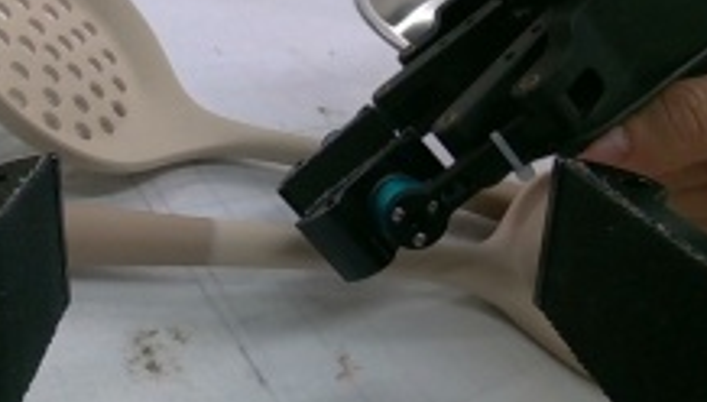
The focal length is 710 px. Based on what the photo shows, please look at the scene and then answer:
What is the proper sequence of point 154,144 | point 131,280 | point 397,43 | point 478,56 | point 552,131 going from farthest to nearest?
point 397,43, point 154,144, point 478,56, point 131,280, point 552,131

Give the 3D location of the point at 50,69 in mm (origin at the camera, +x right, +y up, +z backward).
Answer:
(-102, 44, -222)

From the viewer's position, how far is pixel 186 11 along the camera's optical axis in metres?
0.339

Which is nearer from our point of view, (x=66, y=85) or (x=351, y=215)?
(x=351, y=215)

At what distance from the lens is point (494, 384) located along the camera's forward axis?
22.9 centimetres

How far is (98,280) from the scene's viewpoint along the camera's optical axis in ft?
0.643

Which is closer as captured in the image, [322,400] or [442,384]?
[322,400]

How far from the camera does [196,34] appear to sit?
32.6 centimetres

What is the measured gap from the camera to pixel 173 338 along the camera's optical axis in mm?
192

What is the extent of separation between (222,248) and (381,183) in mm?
51

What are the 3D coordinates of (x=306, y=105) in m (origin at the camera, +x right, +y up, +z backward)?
(-0.022, 0.043, -0.313)

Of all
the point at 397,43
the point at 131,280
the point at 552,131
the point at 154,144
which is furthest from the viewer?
the point at 397,43

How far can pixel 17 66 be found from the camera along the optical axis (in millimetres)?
209

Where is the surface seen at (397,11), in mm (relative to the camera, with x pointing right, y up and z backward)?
(24, 113, -422)

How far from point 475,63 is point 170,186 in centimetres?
10.8

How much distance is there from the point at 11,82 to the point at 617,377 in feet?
0.606

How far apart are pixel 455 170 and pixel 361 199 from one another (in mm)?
26

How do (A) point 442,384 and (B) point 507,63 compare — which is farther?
(A) point 442,384

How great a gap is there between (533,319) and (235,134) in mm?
121

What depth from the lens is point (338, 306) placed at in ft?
0.744

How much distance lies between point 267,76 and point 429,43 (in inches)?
4.17

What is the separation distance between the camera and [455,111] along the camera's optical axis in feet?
0.613

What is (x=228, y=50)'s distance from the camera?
0.325 meters
